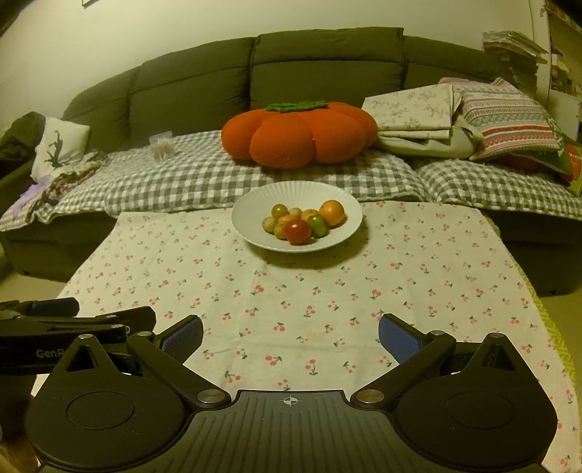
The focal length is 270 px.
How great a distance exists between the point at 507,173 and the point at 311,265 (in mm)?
562

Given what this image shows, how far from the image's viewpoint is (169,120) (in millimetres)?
928

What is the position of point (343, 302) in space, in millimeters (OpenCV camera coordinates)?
(61, 61, 317)

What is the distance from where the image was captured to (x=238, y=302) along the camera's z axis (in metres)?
0.334

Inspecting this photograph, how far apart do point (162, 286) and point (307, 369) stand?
246 mm

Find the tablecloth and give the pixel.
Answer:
(327, 291)

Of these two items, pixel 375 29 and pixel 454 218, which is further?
pixel 375 29

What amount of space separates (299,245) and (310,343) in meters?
0.153

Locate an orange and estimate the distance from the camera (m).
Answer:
(331, 213), 0.405 m

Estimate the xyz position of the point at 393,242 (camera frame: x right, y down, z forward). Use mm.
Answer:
(159, -14, 407)

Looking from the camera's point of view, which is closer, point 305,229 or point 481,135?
point 305,229

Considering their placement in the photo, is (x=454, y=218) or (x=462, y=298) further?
(x=454, y=218)

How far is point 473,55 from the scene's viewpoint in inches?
27.17

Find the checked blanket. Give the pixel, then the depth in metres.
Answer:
[181, 178], 0.545 metres

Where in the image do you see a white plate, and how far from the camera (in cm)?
(254, 204), 46.6 cm

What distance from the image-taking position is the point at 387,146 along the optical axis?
0.619m

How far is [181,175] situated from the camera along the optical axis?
1.804ft

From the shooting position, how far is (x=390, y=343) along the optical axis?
4.50 inches

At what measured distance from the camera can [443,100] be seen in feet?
1.793

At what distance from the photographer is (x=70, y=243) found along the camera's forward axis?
2.133ft

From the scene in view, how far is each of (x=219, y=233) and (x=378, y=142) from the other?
45.5 cm

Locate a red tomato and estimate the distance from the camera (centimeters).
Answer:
[298, 231], 37.5 centimeters
